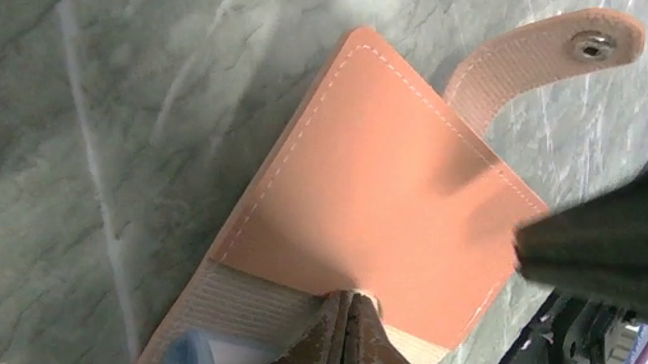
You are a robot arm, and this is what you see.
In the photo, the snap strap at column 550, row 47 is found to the right of the gripper.
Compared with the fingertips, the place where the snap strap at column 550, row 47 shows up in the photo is higher.
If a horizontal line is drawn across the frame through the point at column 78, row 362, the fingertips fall above it.
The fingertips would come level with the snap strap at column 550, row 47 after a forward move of 0.049 metres.
